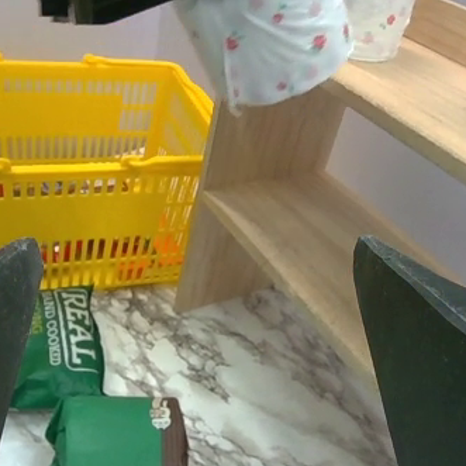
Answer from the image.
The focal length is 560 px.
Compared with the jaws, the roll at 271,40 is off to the right.
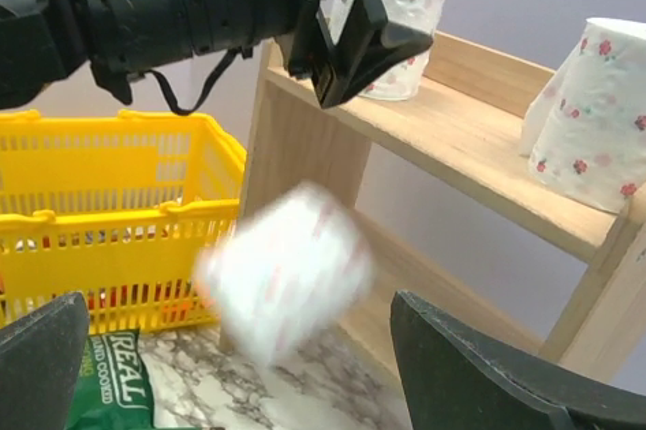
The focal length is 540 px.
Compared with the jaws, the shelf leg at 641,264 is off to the right.
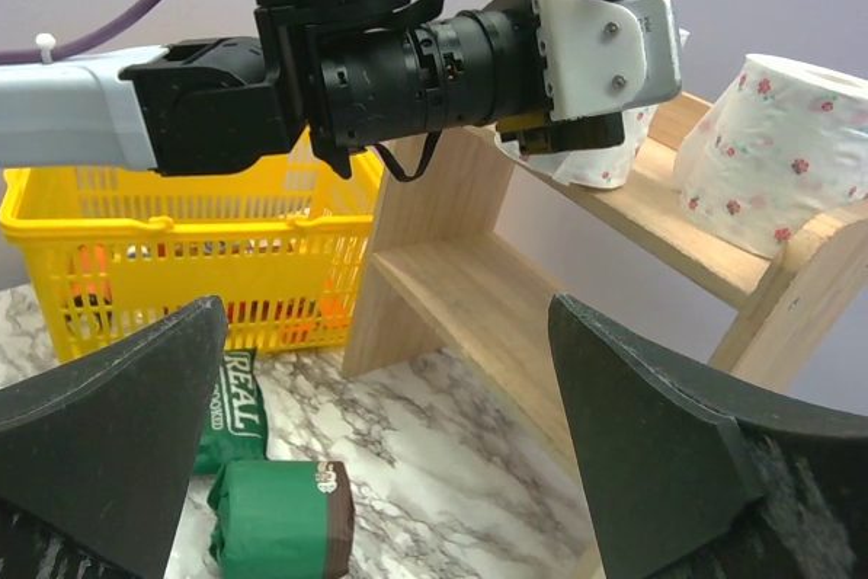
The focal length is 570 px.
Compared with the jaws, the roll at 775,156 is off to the right.
